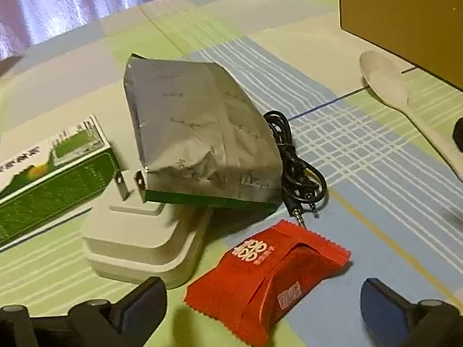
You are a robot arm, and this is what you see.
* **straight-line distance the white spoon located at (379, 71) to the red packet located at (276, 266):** 8.6 inches.
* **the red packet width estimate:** 1.5 inches.
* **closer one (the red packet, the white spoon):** The red packet.
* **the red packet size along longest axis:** 2.4 inches.
